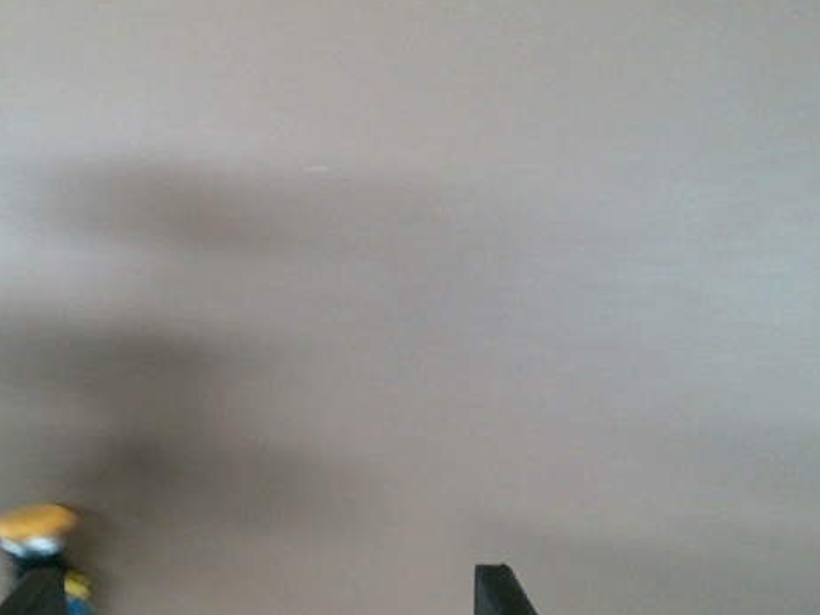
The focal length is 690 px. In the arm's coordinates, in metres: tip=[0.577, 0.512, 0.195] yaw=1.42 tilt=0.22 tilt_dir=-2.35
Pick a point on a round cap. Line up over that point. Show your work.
Round cap: pixel (49, 519)
Where the gripper would land: (362, 443)
Offset right in the image ≈ -0.169 m
Offset up in the image ≈ -0.040 m
Image right, in the arm's axes = (cos(yaw), sin(yaw)) = (cos(1.42), sin(1.42)) = (0.150, 0.989)
Image up, in the arm's axes = (-sin(yaw), cos(yaw)) = (-0.989, 0.150)
Move = offset right * image right + offset up * image up = -0.169 * (0.150, 0.989) + (-0.040) * (-0.989, 0.150) = (0.014, -0.173) m
Target = tip + move = (0.577, 0.512) + (0.014, -0.173) = (0.591, 0.339) m
Distance to move = sqrt(0.014^2 + (-0.173)^2) = 0.174 m
Lined up to begin with (within 0.02 m)? 0.174 >= 0.02, so no
